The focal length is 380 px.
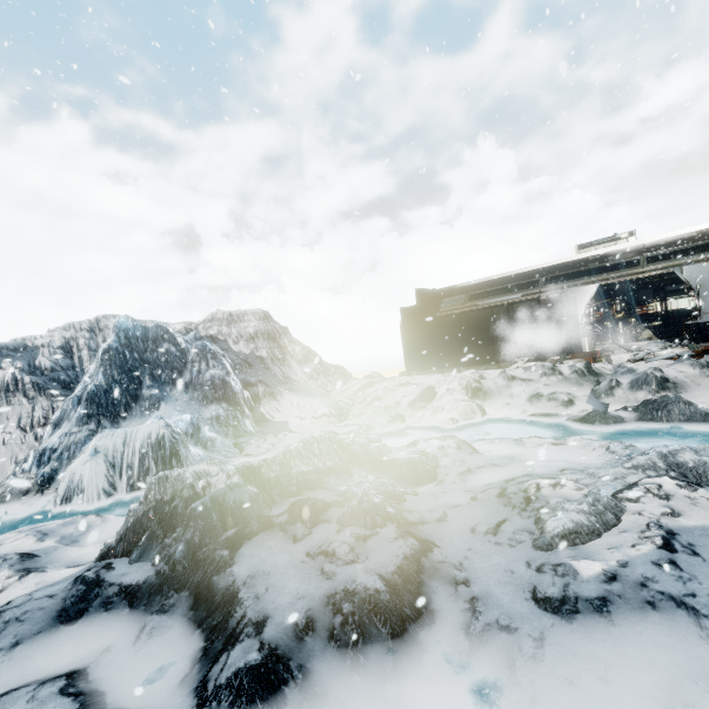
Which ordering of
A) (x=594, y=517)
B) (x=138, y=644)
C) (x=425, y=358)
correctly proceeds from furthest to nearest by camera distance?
(x=425, y=358)
(x=594, y=517)
(x=138, y=644)

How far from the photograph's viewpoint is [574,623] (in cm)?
302

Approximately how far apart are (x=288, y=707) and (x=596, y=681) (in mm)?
2200

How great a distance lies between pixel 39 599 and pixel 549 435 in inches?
391

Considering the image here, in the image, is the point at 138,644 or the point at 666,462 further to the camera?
the point at 666,462

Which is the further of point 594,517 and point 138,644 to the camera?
point 594,517

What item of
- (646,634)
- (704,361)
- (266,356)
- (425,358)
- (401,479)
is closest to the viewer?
(646,634)

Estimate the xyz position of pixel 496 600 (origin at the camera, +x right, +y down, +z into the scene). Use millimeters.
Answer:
(1288, 2234, 3353)

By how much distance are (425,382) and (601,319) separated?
12.9 meters

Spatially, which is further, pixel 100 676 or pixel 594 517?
pixel 594 517

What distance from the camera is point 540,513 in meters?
4.53

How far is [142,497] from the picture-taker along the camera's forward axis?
537cm

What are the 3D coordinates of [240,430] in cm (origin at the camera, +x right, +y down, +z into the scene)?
(-388, 264, 1275)

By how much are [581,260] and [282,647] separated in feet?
62.9

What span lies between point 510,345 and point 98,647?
55.0ft

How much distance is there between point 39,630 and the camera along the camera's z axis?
3.81 m

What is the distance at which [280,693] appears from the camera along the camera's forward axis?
8.93 ft

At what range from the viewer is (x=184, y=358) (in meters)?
15.8

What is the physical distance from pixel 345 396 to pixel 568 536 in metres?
13.5

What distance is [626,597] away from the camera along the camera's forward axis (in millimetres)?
3152

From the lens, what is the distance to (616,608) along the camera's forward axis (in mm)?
3081

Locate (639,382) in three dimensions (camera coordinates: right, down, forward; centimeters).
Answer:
(771, 79, 1017)

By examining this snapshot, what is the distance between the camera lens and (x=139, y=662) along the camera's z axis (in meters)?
3.32
